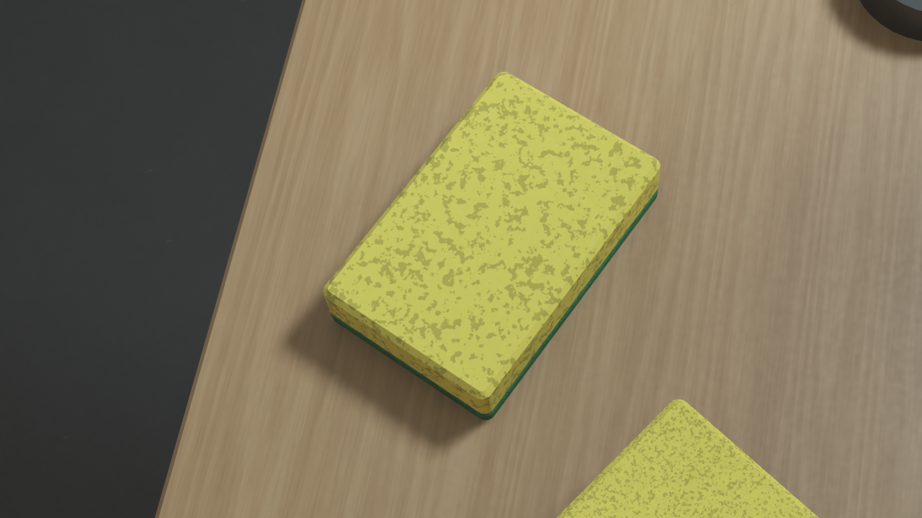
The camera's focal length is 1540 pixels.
Is the spot at x=127, y=468 nearer to the camera than the spot at x=413, y=197, or the other way round?
a: the spot at x=127, y=468 b: the spot at x=413, y=197
b
Is the spot at x=787, y=23 nearer to the camera than the spot at x=281, y=50, or the other way round?
a: the spot at x=281, y=50 b: the spot at x=787, y=23
b
Is the spot at x=12, y=35 nearer to the camera than the spot at x=575, y=237, or the other way round?
a: the spot at x=575, y=237 b: the spot at x=12, y=35
a
How far back from the lens is the sponge seen at x=493, y=243?
a: 21.2 inches b: 88.6 inches c: 181.2 inches d: 43.3 inches
a
Say how far the sponge seen at x=493, y=243 is from the spot at x=413, y=197.
a: 0.3 inches b: 0.7 inches c: 2.7 inches d: 1.3 inches
d
Give me the depth of the spot at x=417, y=299.
a: 9.6 inches b: 20.9 inches c: 4.4 inches d: 2.0 inches
b
I need the actual distance from the spot at x=281, y=50 to the spot at x=575, y=237, not the on-screen one.
a: 194.5 inches b: 44.8 inches c: 119.3 inches d: 73.1 inches
b
How much distance lies between the spot at x=12, y=35 and the spot at x=417, y=299, point to point?
a: 13.3 inches b: 49.3 inches c: 25.6 inches
b
